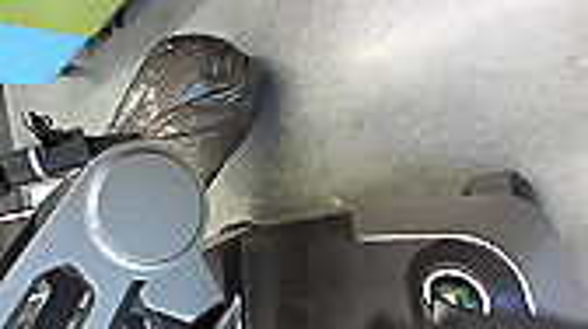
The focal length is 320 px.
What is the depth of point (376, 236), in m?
0.34
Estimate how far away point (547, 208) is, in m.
0.46
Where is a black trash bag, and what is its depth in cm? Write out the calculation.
Pixel: (187, 103)
Opposite edges: (141, 72), (246, 128)
Size in pixels = sqrt((246 - 141)^2 + (128 - 72)^2) = 119 px
Real size ≈ 22.6 cm
Depth = focal length * real size / size in pixels = 320 * 22.6 / 119 = 60.8 cm
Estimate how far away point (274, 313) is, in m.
0.49
